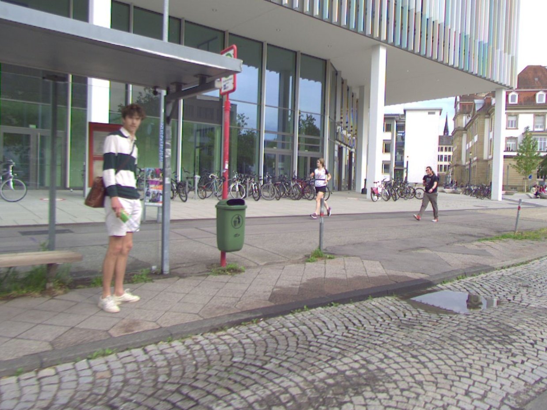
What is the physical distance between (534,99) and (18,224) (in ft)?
283

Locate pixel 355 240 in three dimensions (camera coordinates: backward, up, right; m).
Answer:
(-9.12, -0.70, 1.70)

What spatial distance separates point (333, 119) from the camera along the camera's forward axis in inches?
1142

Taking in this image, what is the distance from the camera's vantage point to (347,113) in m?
33.6

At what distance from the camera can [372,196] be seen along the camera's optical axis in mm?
23344

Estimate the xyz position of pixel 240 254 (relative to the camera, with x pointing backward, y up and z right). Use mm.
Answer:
(-7105, -770, -515)

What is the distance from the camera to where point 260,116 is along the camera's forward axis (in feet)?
77.5

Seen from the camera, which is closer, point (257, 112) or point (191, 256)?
point (191, 256)

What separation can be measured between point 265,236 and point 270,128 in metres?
15.6

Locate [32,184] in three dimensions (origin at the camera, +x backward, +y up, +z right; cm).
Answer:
(-482, 22, -261)

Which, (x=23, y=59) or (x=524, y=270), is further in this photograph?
(x=524, y=270)

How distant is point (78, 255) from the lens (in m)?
4.57

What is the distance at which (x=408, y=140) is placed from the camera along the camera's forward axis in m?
71.5

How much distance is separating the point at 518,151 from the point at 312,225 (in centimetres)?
7607

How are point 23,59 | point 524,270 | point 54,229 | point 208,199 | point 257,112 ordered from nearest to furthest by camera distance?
point 23,59
point 54,229
point 524,270
point 208,199
point 257,112

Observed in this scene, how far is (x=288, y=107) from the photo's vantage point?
2460cm

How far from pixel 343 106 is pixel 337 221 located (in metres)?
20.7

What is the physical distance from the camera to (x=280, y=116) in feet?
96.7

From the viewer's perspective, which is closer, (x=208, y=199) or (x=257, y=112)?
(x=208, y=199)

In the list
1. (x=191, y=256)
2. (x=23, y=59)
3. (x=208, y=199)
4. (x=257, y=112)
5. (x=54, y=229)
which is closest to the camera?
(x=23, y=59)

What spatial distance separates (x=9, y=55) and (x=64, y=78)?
56 centimetres

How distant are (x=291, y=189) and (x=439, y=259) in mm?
12519

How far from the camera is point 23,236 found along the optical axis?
773 centimetres
